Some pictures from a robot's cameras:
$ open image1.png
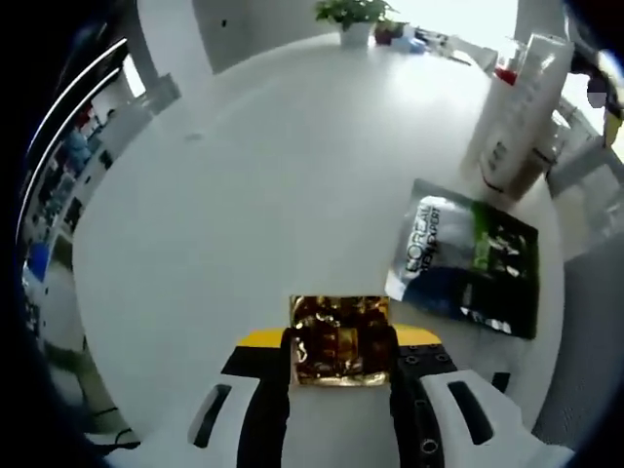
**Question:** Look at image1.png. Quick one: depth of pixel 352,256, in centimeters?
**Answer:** 15.4

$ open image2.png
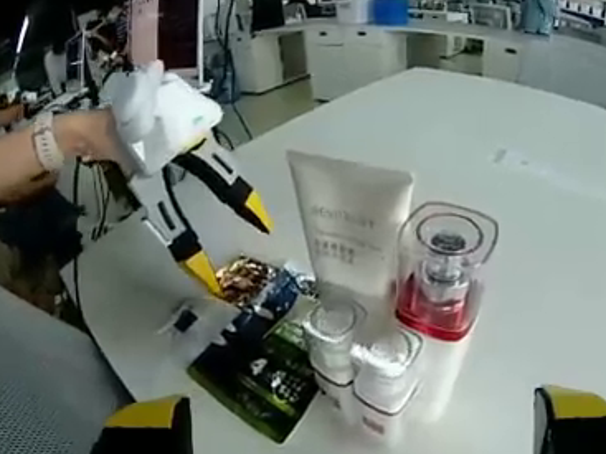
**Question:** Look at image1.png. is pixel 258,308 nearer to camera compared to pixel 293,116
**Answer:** yes

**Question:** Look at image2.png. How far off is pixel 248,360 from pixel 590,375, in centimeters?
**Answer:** 29.3

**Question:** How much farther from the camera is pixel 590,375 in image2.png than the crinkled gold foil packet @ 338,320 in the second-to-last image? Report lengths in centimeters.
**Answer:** 6.9

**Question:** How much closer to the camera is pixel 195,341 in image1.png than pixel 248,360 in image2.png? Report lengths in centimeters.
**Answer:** 14.9

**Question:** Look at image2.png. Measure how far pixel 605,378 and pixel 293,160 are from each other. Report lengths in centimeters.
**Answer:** 29.6

